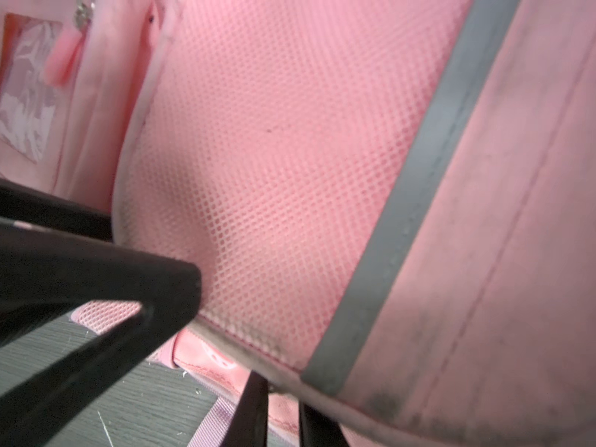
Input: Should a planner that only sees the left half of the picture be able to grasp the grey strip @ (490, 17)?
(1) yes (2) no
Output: 2
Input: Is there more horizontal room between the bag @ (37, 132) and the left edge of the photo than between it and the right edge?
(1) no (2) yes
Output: 1
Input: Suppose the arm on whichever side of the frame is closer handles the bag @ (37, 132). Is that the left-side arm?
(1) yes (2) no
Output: 1
